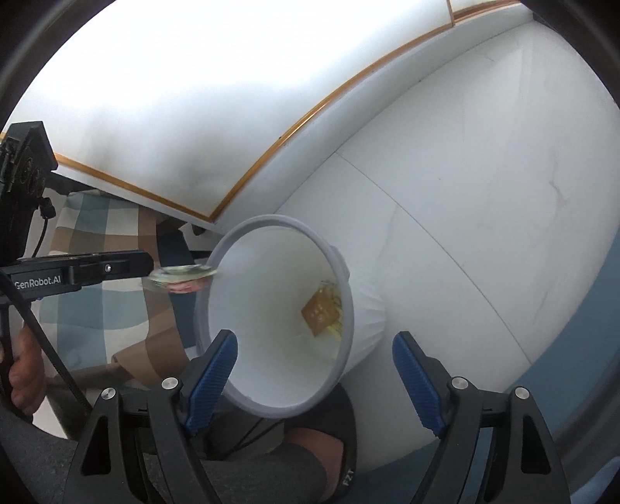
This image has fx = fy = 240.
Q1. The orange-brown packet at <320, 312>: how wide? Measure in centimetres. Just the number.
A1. 5.5

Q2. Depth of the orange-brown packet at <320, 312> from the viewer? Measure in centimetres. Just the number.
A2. 38.6

